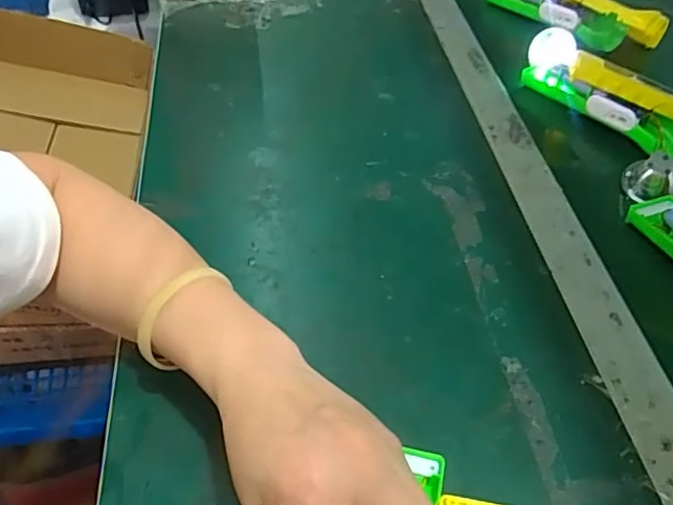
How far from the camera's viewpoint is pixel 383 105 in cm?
56.2

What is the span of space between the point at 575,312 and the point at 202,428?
0.25m

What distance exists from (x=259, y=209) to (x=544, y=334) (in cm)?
22.9

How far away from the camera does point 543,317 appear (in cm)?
39.4

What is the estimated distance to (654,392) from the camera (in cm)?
35.5

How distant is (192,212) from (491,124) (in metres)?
0.28

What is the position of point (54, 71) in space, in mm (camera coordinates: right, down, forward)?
(-370, -236, 789)

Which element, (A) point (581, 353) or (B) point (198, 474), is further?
(A) point (581, 353)

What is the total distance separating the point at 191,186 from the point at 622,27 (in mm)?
477

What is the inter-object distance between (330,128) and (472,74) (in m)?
0.17

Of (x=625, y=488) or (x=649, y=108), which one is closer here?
(x=625, y=488)

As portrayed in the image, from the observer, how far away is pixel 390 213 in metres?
0.46

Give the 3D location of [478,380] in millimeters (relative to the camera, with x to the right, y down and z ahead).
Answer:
(88, 79, 359)

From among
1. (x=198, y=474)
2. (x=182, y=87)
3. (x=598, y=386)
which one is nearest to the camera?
(x=198, y=474)

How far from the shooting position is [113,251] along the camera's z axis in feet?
1.05

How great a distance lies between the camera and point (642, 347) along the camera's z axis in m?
0.38

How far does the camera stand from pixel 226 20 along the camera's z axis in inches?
26.59

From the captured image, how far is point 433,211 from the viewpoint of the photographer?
18.28 inches

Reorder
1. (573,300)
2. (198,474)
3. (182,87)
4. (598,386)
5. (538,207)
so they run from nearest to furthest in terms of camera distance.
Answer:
(198,474) < (598,386) < (573,300) < (538,207) < (182,87)

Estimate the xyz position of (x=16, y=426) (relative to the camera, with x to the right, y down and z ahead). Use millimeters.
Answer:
(-293, 159, 526)

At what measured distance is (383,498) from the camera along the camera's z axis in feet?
0.72

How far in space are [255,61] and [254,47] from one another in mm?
36
